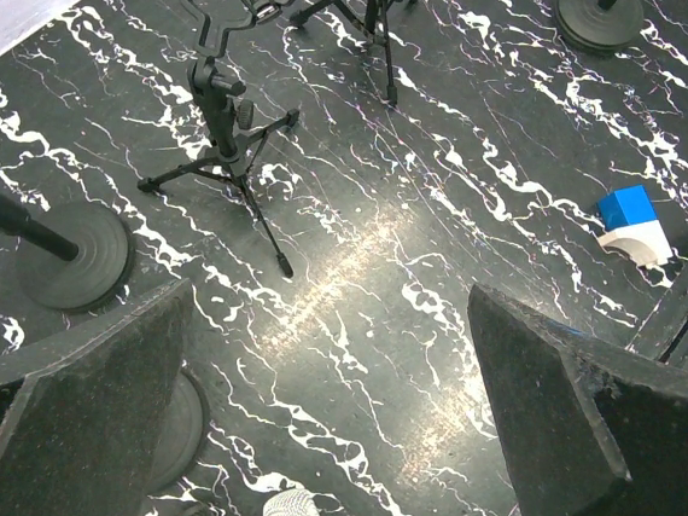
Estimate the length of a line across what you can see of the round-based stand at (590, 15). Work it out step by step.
Real span ≈ 10.6 cm
Endpoints: (555, 15), (642, 15)
Span in the image = 642 - 555 = 87 px
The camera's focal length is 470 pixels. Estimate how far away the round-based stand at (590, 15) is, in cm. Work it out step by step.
Depth = focal length * real span / span in the image = 470 * 10.6 / 87 = 57.3 cm
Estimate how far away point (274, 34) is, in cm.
55.0
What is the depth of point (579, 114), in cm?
53.9
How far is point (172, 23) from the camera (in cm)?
54.8
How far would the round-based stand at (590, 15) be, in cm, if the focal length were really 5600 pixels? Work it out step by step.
Depth = focal length * real span / span in the image = 5600 * 10.6 / 87 = 682.3 cm
